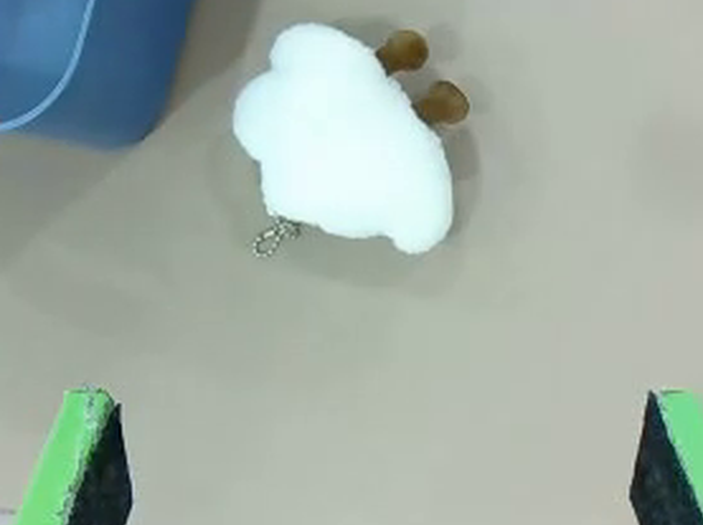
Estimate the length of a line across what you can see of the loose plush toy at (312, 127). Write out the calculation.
Actual size ≈ 8.9 cm
Endpoints: (235, 116), (444, 147)
Size in the image = √((444 - 235)² + (147 - 116)²) = 211 px
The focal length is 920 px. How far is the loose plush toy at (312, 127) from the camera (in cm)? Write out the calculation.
Depth = focal length × actual size / size in the image = 920 × 8.9 / 211 = 38.8 cm
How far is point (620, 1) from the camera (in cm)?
38.8
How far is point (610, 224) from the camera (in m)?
0.38
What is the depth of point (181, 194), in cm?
42.5
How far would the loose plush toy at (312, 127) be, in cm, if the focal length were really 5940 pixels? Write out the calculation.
Depth = focal length × actual size / size in the image = 5940 × 8.9 / 211 = 250.5 cm
